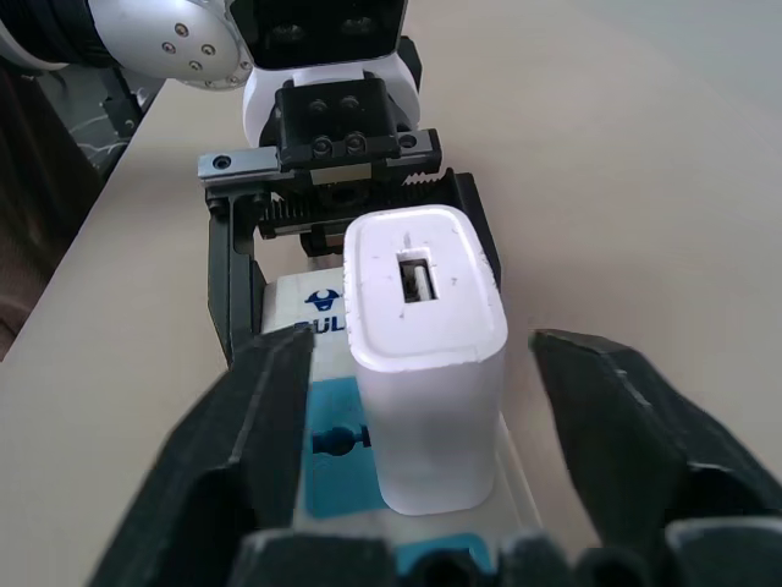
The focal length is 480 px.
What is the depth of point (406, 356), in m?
0.079
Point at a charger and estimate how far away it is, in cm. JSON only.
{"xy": [422, 367], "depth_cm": 7.8}
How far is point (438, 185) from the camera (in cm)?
16.7
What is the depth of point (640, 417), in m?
0.069
